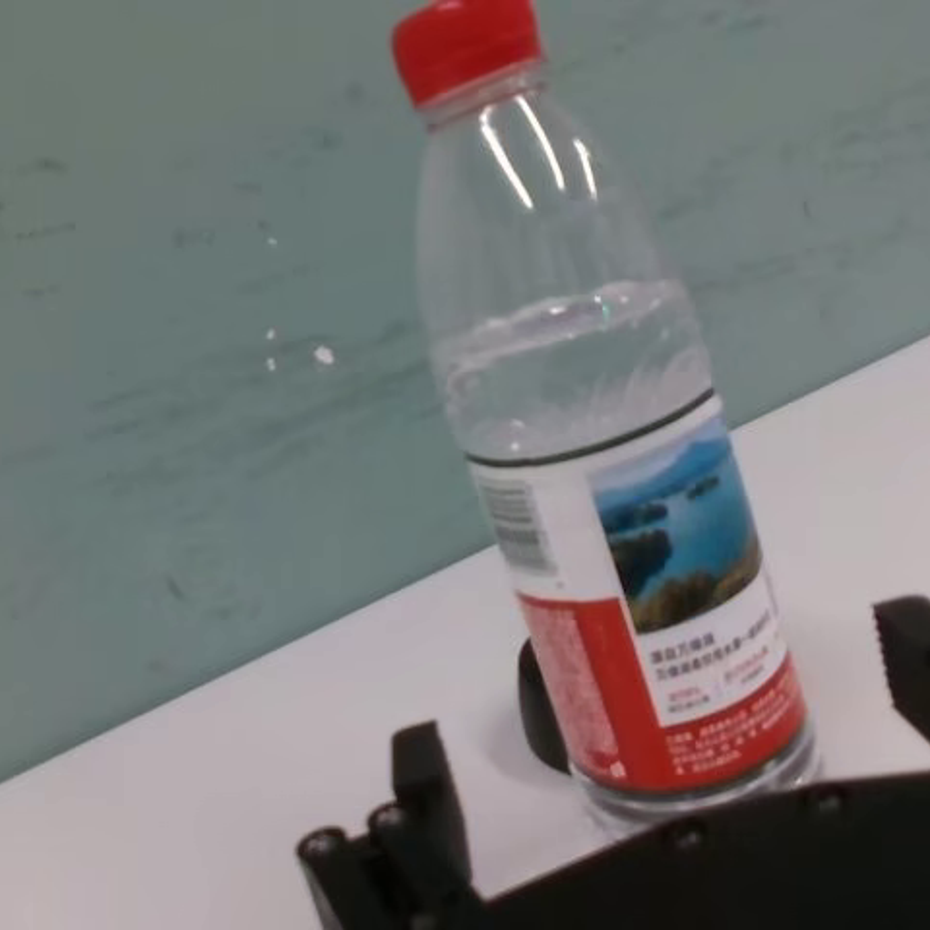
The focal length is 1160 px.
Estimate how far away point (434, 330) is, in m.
0.28
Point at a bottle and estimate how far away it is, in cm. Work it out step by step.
Position in the image: (568, 357)
Opposite edges: (458, 439), (707, 366)
Apparent size = sqrt((707 - 458)^2 + (439 - 366)^2) = 259 px
Actual size: about 6.0 cm
Depth = focal length * actual size / apparent size = 1160 * 6.0 / 259 = 26.9 cm
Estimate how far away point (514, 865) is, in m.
0.34
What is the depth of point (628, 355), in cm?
25.5
